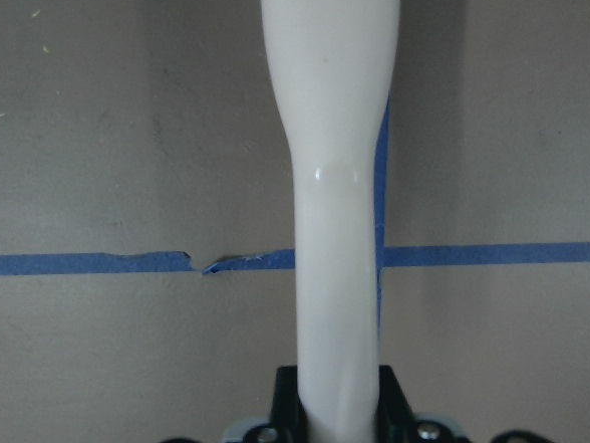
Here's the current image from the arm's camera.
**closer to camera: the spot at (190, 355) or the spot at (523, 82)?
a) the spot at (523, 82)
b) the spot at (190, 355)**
a

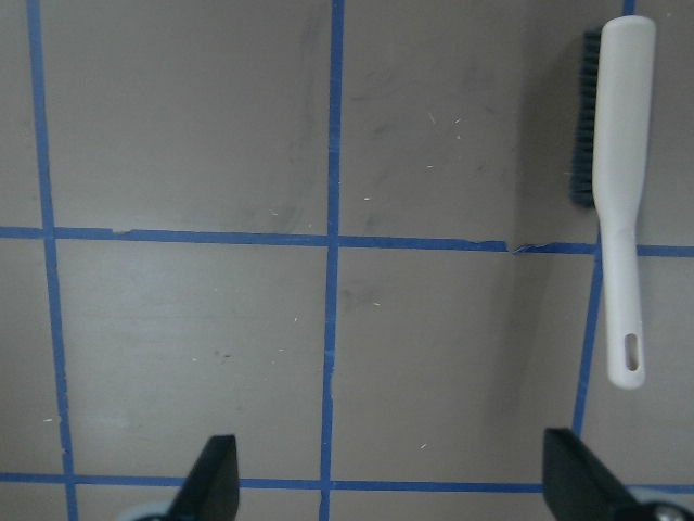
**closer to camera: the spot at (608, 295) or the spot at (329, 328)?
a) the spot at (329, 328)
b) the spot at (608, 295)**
b

